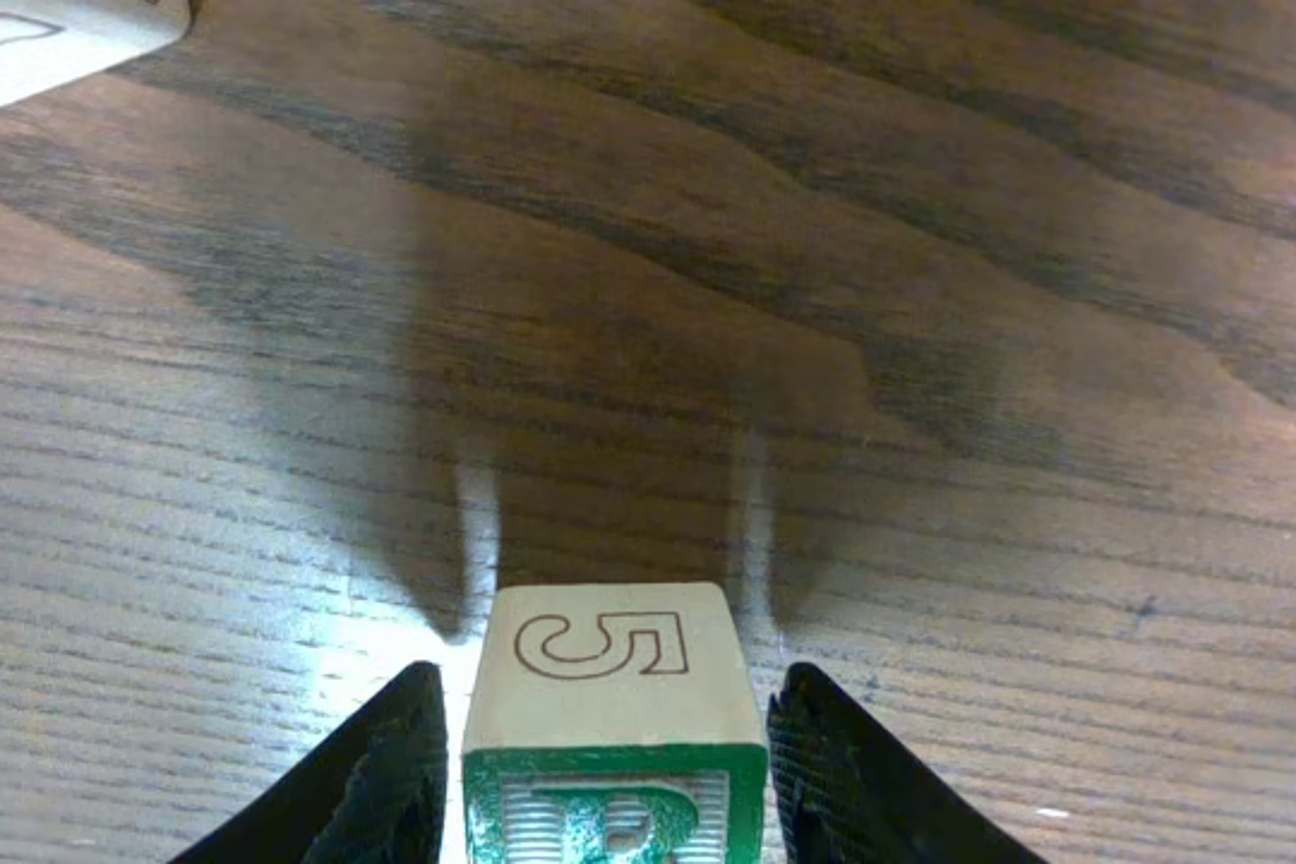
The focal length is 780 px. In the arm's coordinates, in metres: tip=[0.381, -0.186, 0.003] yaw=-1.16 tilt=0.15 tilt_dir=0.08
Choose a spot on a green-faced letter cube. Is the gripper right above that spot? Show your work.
Green-faced letter cube: at (603, 699)
Where the gripper would land: (595, 708)
Gap right in the picture: about 0.000 m
Gap up in the picture: about 0.010 m
Picture right, in the arm's axes = (cos(yaw), sin(yaw)) = (cos(-1.16), sin(-1.16)) = (0.399, -0.917)
Picture up, in the arm's axes = (-sin(yaw), cos(yaw)) = (0.917, 0.399)
Move = gap right * picture right + gap up * picture up = 0.000 * (0.399, -0.917) + 0.010 * (0.917, 0.399) = (0.009, 0.004) m
Target = tip + move = (0.381, -0.186) + (0.009, 0.004) = (0.390, -0.182) m
Distance to move = sqrt(0.009^2 + 0.004^2) = 0.010 m
Lined up (within 0.02 m)? 0.010 < 0.02, so yes
